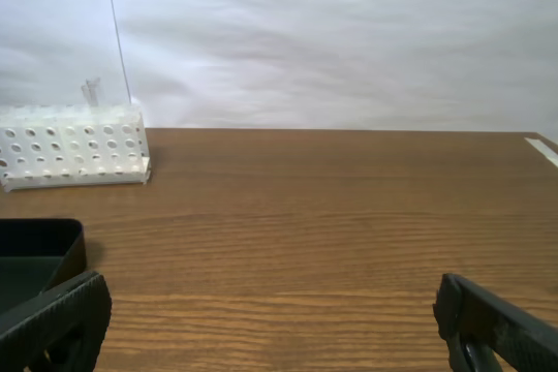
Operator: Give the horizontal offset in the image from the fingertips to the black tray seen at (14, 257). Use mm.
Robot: I'd say 259 millimetres to the left.
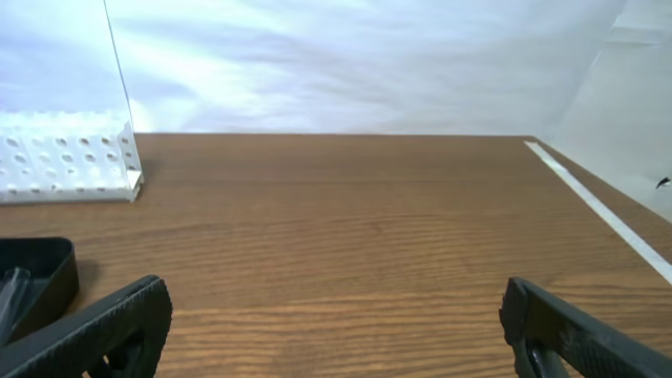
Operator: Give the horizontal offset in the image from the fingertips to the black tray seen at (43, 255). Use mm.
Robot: I'd say 256 millimetres to the left.
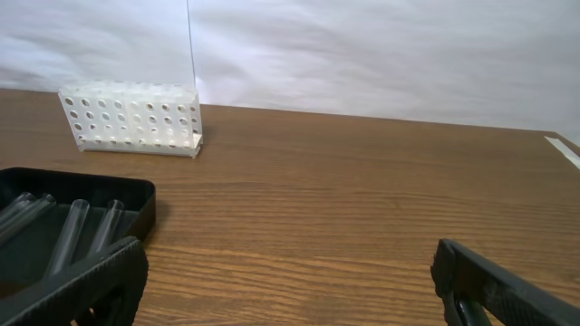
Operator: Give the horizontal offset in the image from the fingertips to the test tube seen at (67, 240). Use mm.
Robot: I'd say 230 millimetres to the left.
